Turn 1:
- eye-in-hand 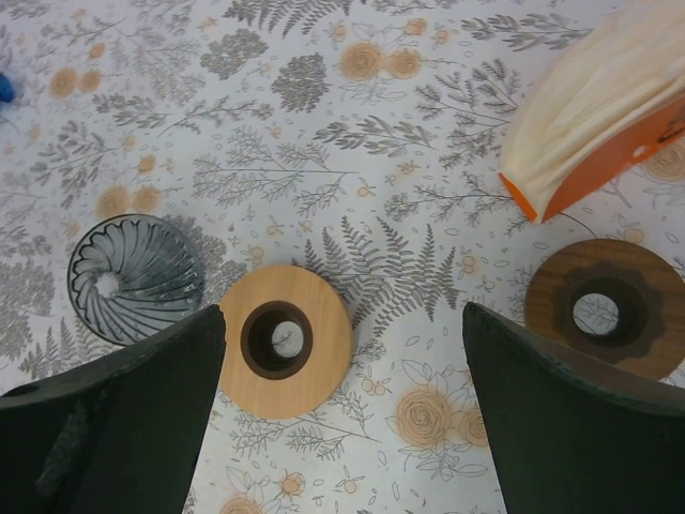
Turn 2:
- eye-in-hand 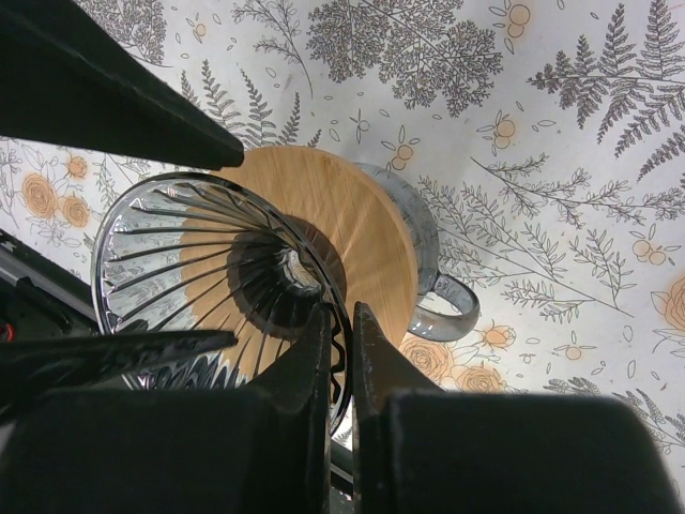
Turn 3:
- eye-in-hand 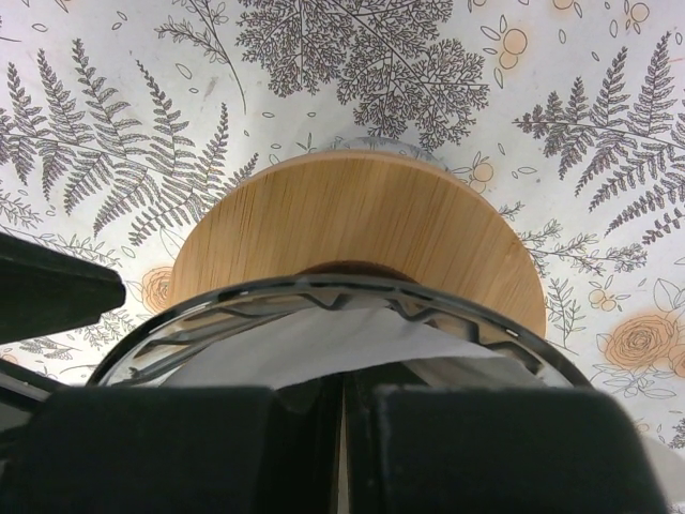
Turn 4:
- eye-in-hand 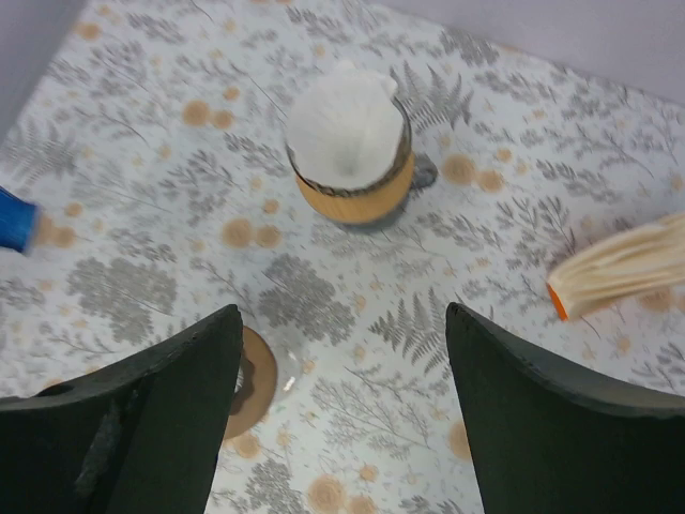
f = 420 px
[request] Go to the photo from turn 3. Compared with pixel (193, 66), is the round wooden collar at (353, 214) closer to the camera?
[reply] Yes.
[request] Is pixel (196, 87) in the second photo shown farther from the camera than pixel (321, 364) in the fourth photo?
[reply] No.
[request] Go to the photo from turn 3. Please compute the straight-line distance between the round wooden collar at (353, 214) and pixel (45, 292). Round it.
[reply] Approx. 7 centimetres.
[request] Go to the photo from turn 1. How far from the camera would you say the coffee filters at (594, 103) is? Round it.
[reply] Approx. 25 centimetres.
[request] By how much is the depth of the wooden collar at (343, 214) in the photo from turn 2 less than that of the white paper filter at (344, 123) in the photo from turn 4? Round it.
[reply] 19 centimetres.
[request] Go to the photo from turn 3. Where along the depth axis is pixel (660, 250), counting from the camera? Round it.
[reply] Approx. 23 centimetres.
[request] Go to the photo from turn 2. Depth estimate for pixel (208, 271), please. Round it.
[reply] Approx. 19 centimetres.
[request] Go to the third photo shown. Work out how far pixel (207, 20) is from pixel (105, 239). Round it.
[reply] Approx. 13 centimetres.
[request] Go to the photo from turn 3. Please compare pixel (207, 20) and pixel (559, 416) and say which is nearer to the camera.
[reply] Pixel (559, 416).
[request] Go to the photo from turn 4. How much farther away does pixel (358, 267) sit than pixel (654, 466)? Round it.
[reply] Approx. 46 centimetres.
